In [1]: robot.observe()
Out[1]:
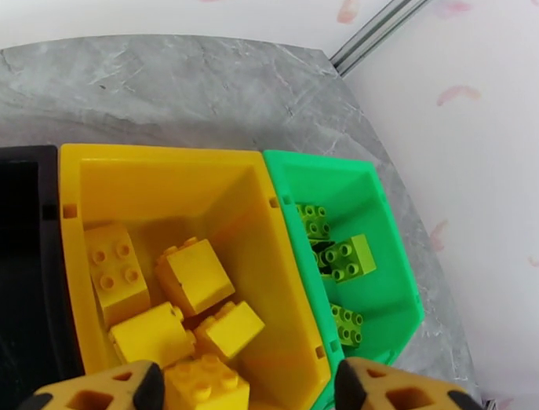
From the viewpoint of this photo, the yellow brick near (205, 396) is 126 millimetres away.
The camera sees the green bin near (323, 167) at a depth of 235 millimetres.
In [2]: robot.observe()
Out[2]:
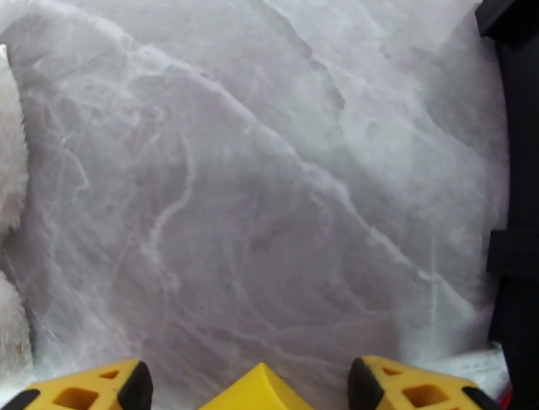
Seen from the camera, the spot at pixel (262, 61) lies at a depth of 101 millimetres.
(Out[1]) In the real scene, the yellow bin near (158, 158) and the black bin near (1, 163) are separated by 81 millimetres, point to point.
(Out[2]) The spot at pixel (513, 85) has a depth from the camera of 90 millimetres.
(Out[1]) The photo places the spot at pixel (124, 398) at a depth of 62 millimetres.
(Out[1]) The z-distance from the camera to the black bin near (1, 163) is 108 millimetres.
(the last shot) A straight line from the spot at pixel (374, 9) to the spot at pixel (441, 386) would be 125 millimetres long.
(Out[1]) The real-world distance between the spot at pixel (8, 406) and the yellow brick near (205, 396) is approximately 128 millimetres.
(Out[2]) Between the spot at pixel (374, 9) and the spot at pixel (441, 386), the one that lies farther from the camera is the spot at pixel (374, 9).
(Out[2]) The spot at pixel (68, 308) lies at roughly 96 millimetres from the camera.
